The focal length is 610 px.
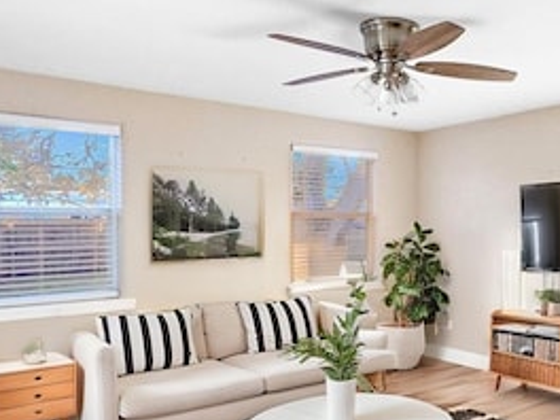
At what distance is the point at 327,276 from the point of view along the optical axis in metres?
5.80

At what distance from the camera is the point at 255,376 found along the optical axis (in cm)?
412

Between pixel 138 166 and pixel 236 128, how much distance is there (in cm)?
87

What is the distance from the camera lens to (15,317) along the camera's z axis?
4.48 metres

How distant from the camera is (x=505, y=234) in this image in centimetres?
531

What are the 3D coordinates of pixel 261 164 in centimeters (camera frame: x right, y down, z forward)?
(-10, -37, 546)

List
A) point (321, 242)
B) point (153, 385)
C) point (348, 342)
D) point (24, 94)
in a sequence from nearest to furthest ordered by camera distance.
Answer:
1. point (348, 342)
2. point (153, 385)
3. point (24, 94)
4. point (321, 242)

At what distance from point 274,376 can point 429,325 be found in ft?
8.27

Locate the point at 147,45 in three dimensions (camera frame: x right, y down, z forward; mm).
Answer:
(-696, -916, 3859)

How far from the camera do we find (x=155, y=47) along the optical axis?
12.8 feet

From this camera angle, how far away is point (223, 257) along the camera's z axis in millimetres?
5246

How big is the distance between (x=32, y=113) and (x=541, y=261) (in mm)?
3921

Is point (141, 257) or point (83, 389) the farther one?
point (141, 257)

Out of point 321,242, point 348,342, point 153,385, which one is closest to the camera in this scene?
point 348,342

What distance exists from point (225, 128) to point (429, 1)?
9.01 feet

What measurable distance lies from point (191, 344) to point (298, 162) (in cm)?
196

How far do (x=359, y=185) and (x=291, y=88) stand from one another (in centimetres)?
168

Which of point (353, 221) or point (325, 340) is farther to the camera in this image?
point (353, 221)

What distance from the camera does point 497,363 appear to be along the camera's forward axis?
4761 mm

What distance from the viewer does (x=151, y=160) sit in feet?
16.4

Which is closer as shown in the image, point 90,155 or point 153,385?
point 153,385

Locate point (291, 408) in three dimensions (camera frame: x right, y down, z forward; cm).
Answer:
(8, 109, 332)

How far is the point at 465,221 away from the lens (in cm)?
578
